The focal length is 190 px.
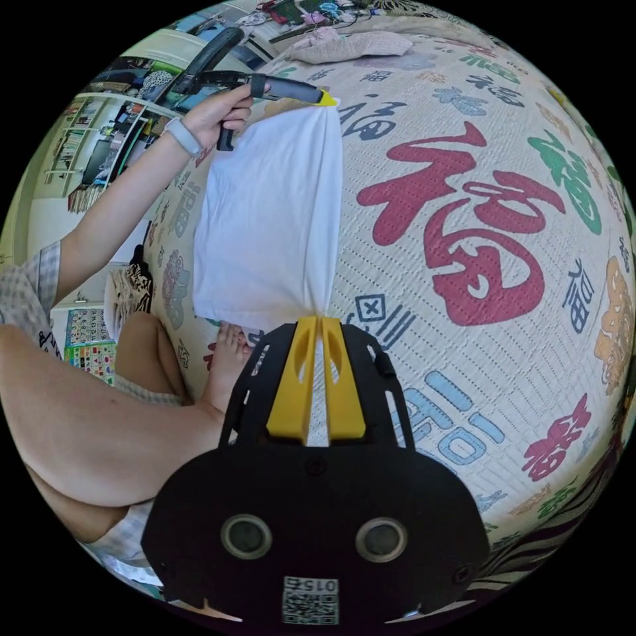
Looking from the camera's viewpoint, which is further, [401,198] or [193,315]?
[193,315]

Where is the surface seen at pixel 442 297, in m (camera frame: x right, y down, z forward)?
(0.095, -0.019, 0.125)

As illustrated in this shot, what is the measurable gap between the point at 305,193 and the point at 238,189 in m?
0.129

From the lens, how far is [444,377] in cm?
12.7

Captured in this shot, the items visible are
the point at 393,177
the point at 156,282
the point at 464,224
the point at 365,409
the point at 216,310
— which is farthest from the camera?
the point at 156,282

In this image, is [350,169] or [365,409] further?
[350,169]

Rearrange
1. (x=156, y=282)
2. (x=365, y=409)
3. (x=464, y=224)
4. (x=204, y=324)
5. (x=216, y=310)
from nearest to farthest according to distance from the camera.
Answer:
(x=365, y=409), (x=464, y=224), (x=216, y=310), (x=204, y=324), (x=156, y=282)

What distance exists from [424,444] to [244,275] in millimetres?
271

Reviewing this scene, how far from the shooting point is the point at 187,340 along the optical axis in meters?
0.332

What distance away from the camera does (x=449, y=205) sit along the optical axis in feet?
0.374

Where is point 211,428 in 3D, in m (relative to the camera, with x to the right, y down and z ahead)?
(-0.165, 0.162, 0.229)

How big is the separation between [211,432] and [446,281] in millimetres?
344

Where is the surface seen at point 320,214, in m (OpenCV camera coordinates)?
(0.001, -0.106, 0.167)

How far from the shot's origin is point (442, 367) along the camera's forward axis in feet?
0.418

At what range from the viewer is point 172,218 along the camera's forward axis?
35.7cm

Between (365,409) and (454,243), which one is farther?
(454,243)

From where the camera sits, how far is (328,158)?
0.154 metres

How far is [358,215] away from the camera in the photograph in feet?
0.496

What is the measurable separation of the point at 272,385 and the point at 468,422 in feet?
0.548

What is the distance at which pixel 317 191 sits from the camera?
0.164 meters

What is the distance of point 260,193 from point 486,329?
0.936 feet

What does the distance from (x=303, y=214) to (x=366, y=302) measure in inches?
4.45

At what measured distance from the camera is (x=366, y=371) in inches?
3.11
